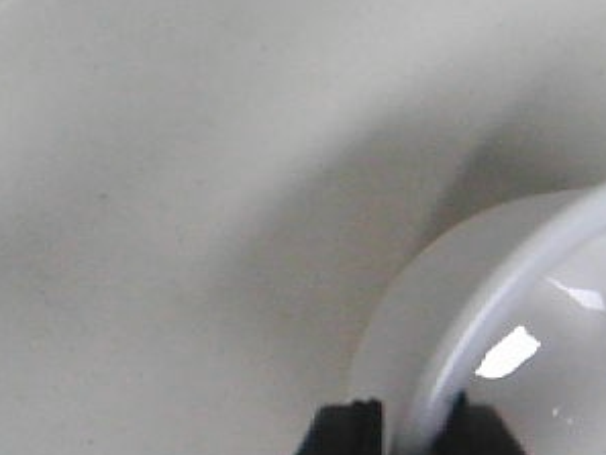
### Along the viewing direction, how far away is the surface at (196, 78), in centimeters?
I'd say 21 cm.

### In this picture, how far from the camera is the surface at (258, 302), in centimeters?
The camera is 20 cm from the surface at (258, 302).

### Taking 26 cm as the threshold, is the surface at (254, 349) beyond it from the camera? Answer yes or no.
no

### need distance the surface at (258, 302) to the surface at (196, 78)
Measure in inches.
About 2 in.

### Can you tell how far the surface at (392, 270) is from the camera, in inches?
Somewhere near 8 in.

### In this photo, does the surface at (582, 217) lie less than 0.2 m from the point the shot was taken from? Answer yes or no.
yes

